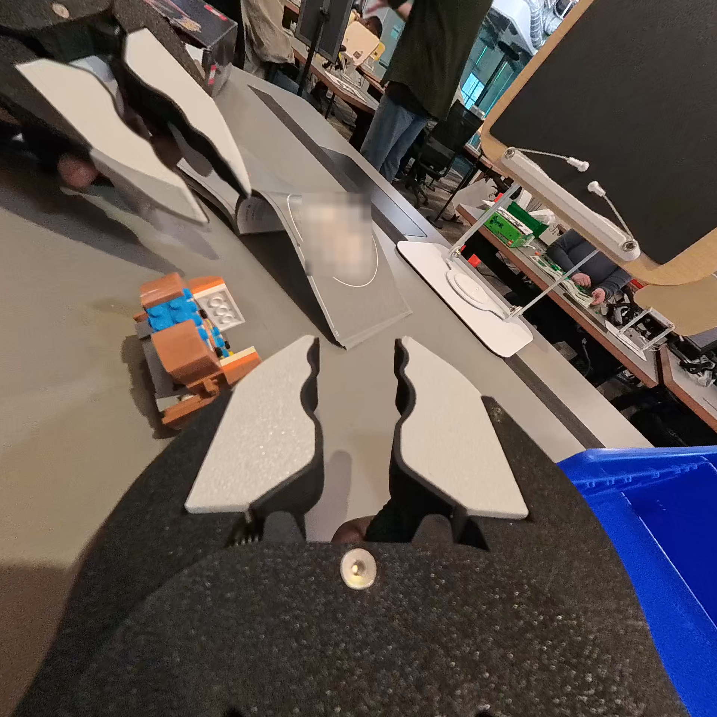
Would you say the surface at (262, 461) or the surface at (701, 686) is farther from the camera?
The surface at (701, 686)
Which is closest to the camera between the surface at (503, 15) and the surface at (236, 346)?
The surface at (236, 346)
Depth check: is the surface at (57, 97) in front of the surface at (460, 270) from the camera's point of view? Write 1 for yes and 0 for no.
1
